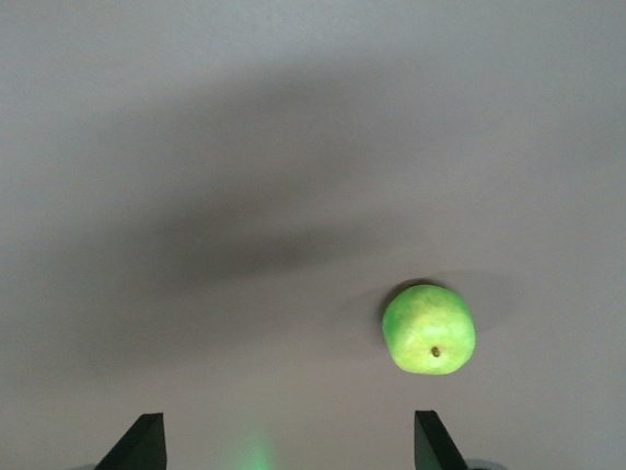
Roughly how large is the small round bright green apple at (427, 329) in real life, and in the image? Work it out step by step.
True span ≈ 7.8 cm
Edge pixels: (383, 329), (474, 329)
Apparent span = 474 − 383 = 91 px
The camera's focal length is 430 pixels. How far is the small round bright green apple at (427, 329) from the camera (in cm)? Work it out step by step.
Depth = focal length × true span / apparent span = 430 × 7.8 / 91 = 36.9 cm
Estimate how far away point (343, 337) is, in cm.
43.6
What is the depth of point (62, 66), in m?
0.299
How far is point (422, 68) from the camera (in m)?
0.309
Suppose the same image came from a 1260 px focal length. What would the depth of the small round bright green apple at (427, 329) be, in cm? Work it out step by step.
Depth = focal length × true span / apparent span = 1260 × 7.8 / 91 = 108.0 cm
